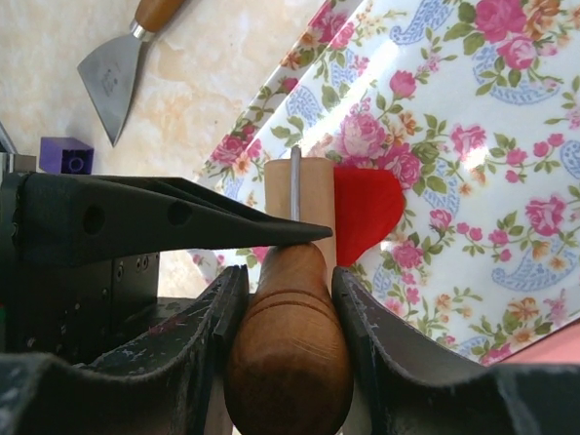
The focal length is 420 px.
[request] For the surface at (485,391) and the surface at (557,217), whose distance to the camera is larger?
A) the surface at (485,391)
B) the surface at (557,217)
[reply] B
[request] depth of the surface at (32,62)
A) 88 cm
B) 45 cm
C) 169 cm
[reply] B
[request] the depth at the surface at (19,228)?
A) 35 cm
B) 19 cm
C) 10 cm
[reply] C
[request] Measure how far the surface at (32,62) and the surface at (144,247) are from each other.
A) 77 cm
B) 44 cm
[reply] B
